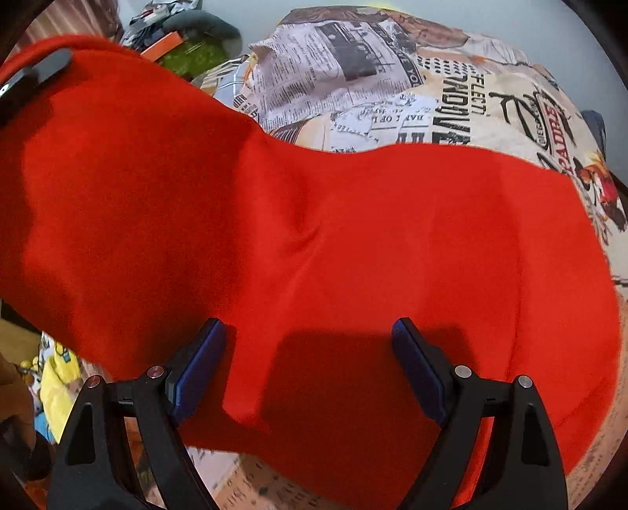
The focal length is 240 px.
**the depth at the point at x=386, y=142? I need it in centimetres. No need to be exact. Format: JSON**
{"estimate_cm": 22}

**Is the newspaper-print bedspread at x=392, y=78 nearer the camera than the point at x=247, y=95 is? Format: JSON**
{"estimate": true}

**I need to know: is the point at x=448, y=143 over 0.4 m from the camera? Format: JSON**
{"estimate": false}

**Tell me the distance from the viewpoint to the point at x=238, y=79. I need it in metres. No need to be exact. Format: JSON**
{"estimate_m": 0.35}

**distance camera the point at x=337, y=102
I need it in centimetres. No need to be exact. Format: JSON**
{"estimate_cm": 33}

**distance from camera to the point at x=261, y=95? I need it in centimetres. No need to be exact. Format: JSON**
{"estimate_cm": 34}

